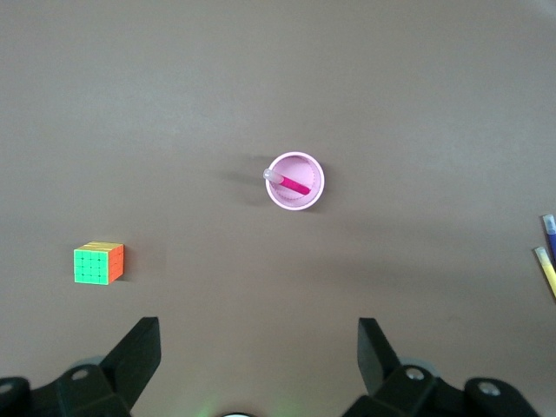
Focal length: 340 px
Is the pink marker less than 70 cm from the gripper's fingertips? Answer: yes
